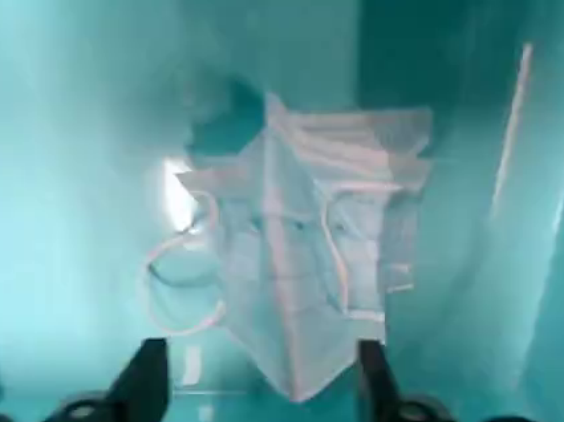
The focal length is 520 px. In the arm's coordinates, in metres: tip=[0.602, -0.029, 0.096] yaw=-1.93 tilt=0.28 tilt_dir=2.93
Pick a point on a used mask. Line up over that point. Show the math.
Used mask: pixel (304, 267)
Going straight down, the gripper lands at: (267, 263)
Error right in the image ≈ 0.014 m
Error up in the image ≈ -0.004 m
Image right, in the arm's axes = (cos(yaw), sin(yaw)) = (cos(-1.93), sin(-1.93)) = (-0.352, -0.936)
Image up, in the arm's axes = (-sin(yaw), cos(yaw)) = (0.936, -0.352)
Move = error right × image right + error up × image up = 0.014 × (-0.352, -0.936) + (-0.004) × (0.936, -0.352) = (-0.009, -0.012) m
New position = tip + move = (0.602, -0.029) + (-0.009, -0.012) = (0.593, -0.041) m
Distance to move = √((-0.009)² + (-0.012)²) = 0.015 m
Lined up before the move (within 0.02 m)? 0.015 < 0.02, so yes
